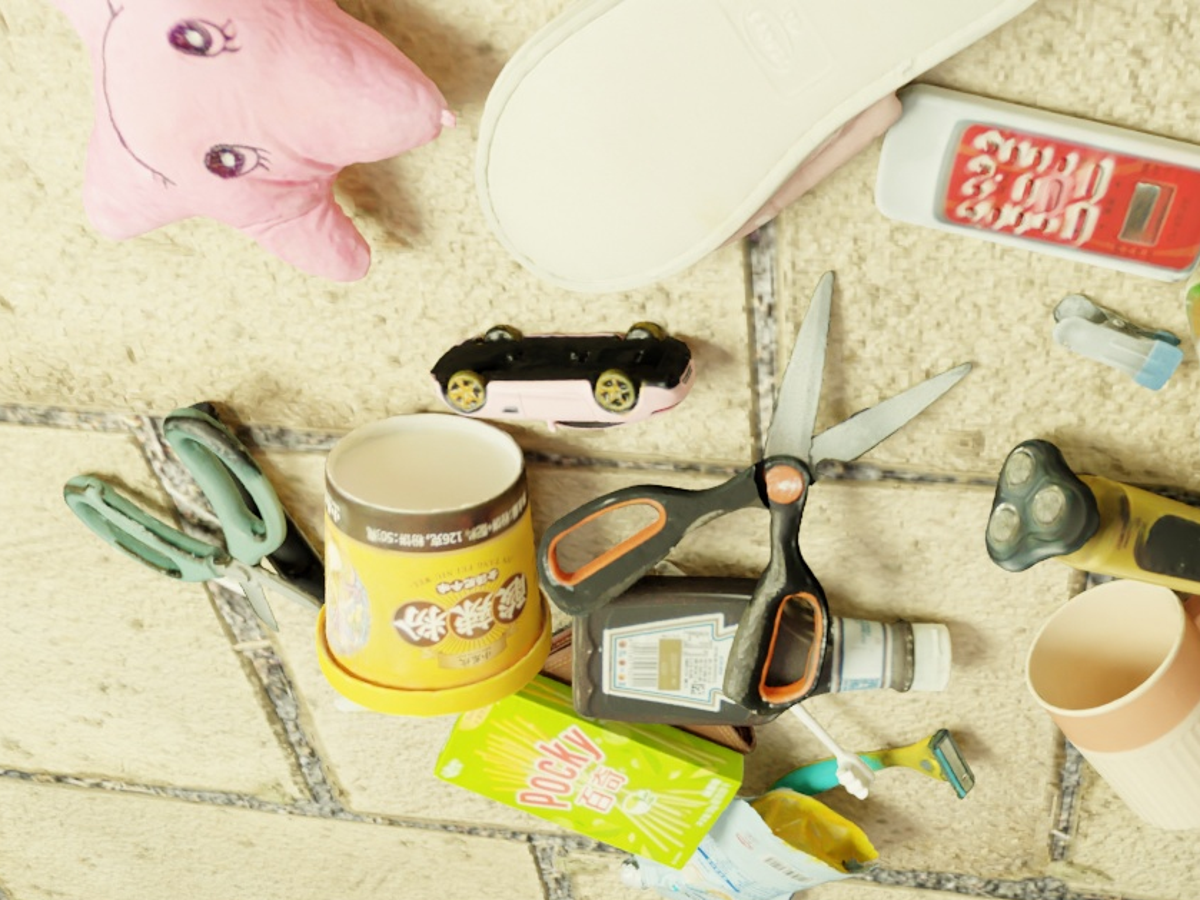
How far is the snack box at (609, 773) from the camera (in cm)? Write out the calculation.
Edge pixels: (458, 716), (718, 818)
Actual size across the view: about 15.7 cm
Size in pixels = sqrt((718 - 458)^2 + (818 - 716)^2) = 279 px
Focal length: about 1310 px
Depth = focal length * actual size / size in pixels = 1310 * 15.7 / 279 = 73.7 cm
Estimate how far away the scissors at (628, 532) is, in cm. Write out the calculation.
Edge pixels: (826, 272), (826, 692)
Actual size across the view: about 19.7 cm
Size in pixels = 692 - 272 = 420 px
Depth = focal length * actual size / size in pixels = 1310 * 19.7 / 420 = 61.4 cm
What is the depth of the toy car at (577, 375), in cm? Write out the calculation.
Edge pixels: (433, 379), (693, 374)
Actual size across the view: about 11.9 cm
Size in pixels = sqrt((693 - 433)^2 + (379 - 374)^2) = 260 px
Depth = focal length * actual size / size in pixels = 1310 * 11.9 / 260 = 60.0 cm
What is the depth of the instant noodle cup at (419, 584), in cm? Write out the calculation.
Edge pixels: (433, 413), (433, 716)
Actual size across the view: about 15.1 cm
Size in pixels = 716 - 413 = 303 px
Depth = focal length * actual size / size in pixels = 1310 * 15.1 / 303 = 65.3 cm
